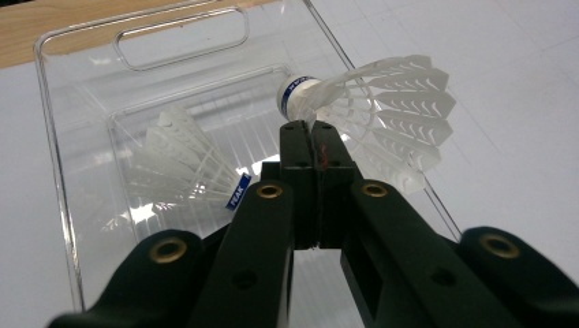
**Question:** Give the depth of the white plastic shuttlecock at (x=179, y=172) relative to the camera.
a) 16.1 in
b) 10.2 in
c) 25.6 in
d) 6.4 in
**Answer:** d

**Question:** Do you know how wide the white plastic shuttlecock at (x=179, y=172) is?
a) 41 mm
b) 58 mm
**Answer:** b

